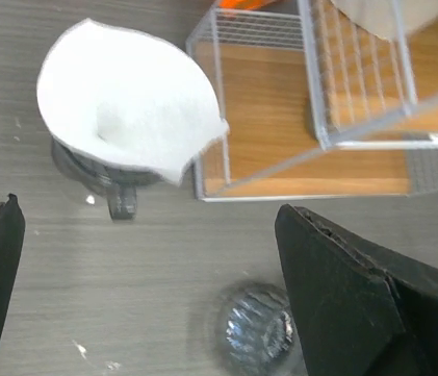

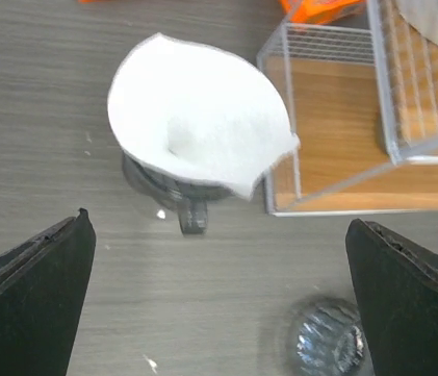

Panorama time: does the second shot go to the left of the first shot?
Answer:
yes
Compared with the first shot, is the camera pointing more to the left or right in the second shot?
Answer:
left
